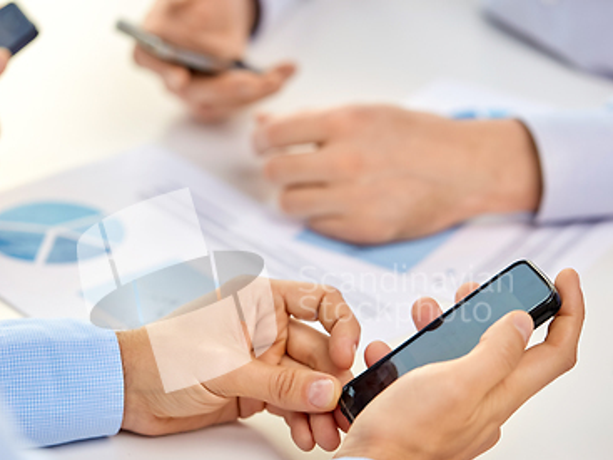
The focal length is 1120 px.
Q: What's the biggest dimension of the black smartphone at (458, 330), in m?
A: 0.118 m or so.
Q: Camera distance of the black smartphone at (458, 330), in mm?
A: The black smartphone at (458, 330) sits about 548 mm away.
